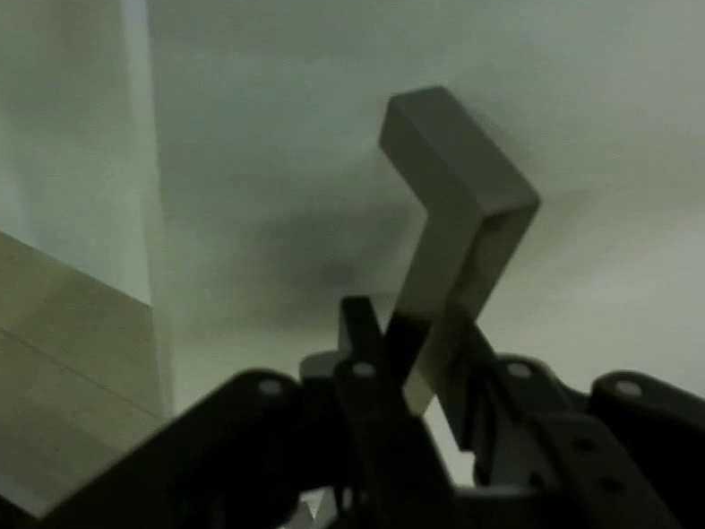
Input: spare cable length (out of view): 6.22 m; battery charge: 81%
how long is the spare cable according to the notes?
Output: 6.22 m
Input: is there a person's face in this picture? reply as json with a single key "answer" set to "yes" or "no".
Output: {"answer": "no"}
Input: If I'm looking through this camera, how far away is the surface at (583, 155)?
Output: 17.1 centimeters.
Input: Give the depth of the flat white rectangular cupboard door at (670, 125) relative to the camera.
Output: 16.7 centimeters.
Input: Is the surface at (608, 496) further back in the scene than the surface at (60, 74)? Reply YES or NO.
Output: NO.
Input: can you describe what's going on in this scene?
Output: a dark gripper is reaching up from the bottom of the view, with its fingers around a grey, bar-shaped handle. the handle sticks out from a plain pale panel that looks like a cupboard door or drawer front. a bit of beige floor shows at the lower left.
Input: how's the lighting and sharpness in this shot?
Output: dim and a bit blurry
